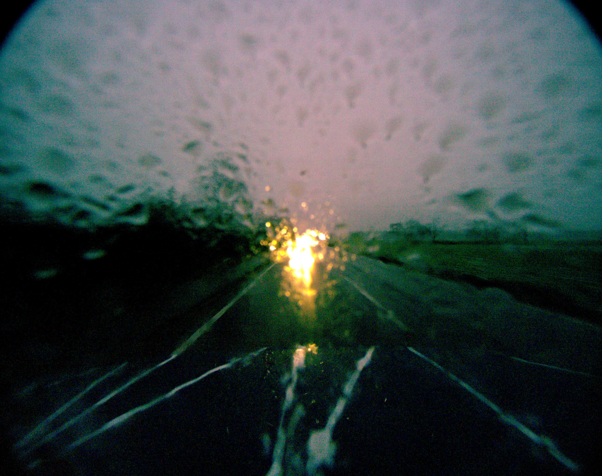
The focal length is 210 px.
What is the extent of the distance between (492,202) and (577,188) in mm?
528

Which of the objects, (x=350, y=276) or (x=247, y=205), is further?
(x=247, y=205)

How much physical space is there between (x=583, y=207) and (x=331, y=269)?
31.8 ft

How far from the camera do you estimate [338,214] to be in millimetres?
2385

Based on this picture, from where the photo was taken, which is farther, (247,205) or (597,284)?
(247,205)

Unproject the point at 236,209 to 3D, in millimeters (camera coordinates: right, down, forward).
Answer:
(-9057, -4148, 28956)

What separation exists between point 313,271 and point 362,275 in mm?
2390

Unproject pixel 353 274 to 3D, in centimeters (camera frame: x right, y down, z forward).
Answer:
(229, 152, 947)

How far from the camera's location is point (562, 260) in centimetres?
2597

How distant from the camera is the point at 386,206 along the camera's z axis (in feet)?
8.36

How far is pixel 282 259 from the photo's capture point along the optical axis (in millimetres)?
17083

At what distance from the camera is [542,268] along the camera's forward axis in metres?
18.6

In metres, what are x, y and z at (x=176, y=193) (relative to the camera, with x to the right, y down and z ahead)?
(-30.02, -11.26, 50.63)

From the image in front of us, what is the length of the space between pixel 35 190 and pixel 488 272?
46.4 meters

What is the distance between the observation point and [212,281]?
9.57m

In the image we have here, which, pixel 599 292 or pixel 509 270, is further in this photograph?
pixel 509 270

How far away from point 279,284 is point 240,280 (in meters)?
2.64

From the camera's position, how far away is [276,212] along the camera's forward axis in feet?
194

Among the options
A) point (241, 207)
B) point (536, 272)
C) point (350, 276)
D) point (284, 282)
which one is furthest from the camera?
point (241, 207)

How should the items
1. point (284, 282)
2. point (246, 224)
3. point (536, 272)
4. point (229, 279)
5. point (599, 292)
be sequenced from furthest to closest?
point (246, 224), point (536, 272), point (599, 292), point (229, 279), point (284, 282)

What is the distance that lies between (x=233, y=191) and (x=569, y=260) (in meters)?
42.7

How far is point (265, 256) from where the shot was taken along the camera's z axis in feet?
74.3

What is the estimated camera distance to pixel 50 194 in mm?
24004
